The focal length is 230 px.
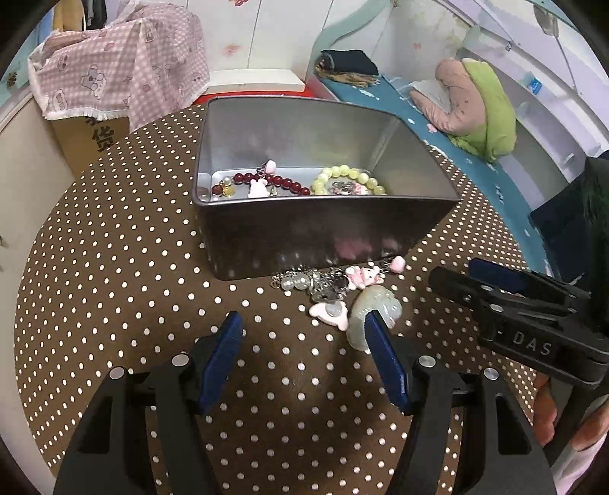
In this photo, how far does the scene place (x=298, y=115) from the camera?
0.478 ft

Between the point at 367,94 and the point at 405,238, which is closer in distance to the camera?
the point at 405,238

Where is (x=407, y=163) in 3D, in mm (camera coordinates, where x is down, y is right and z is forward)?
(-69, 77, 157)

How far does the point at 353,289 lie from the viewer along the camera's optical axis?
14.2 cm

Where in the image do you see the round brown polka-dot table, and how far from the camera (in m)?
(113,274), 0.118 m

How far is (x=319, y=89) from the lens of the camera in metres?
1.111

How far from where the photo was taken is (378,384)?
123mm

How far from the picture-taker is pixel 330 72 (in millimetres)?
1025

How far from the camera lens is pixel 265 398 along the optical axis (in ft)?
0.354

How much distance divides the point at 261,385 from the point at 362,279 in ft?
0.295

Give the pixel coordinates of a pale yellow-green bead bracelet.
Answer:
[353, 174]

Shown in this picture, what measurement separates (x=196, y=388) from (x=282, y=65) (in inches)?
64.43

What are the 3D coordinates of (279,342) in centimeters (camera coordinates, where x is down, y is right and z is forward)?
(4.9, -1.5, 12.5)

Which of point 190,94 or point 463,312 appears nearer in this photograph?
point 463,312

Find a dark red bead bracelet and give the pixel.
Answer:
(266, 181)

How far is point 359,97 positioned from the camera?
99.3 centimetres

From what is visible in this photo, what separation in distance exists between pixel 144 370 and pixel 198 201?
0.101m

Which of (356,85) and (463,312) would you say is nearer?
(463,312)

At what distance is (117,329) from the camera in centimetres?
10.3

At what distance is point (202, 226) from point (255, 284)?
0.058 m

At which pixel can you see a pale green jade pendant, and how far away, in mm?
[375,297], 142 mm

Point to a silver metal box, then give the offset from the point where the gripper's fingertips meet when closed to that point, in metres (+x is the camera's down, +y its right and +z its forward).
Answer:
(324, 236), offset (-0.044, 0.009, -0.014)
